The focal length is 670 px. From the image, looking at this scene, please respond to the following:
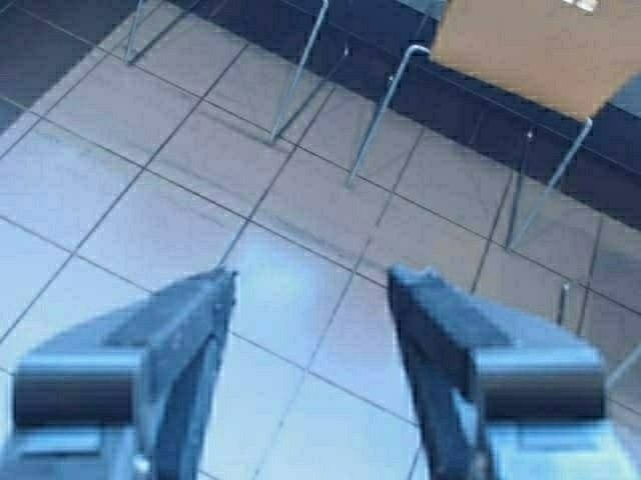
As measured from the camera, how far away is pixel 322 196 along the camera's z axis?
5.365 ft

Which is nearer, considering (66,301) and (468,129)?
(66,301)

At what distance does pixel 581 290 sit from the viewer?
1.667 m

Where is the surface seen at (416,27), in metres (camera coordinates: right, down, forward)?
(0.260, -0.663, 1.872)

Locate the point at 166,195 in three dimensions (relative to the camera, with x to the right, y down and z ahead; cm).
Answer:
(-36.9, -15.2, 154.3)

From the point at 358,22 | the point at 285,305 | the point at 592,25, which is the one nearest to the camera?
the point at 592,25

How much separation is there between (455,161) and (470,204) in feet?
0.460

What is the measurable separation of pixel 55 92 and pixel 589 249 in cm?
142.2

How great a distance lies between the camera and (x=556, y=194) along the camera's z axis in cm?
181.6

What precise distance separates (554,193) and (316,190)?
675 millimetres

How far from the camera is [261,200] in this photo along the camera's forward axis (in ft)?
5.212

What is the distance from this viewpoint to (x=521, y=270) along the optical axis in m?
1.657

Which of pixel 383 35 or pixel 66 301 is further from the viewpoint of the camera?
pixel 383 35

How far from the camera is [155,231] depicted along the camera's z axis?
58.67 inches

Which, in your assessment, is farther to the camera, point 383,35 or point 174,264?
point 383,35

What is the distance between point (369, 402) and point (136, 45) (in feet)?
3.672

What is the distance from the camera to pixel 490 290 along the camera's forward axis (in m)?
1.612

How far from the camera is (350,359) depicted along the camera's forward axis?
145.6cm

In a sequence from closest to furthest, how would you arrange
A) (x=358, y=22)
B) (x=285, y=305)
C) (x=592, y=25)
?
(x=592, y=25) → (x=285, y=305) → (x=358, y=22)

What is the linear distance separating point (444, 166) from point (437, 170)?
0.090 ft

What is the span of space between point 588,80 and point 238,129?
839 mm

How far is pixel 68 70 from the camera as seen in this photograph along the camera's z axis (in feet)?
5.462

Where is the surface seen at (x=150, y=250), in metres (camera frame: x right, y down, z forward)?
(-0.386, -0.022, 1.465)
